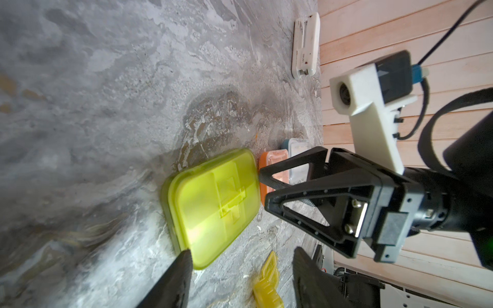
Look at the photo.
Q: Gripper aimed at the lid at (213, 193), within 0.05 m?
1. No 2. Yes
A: 2.
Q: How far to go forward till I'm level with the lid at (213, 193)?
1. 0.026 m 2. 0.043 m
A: 2.
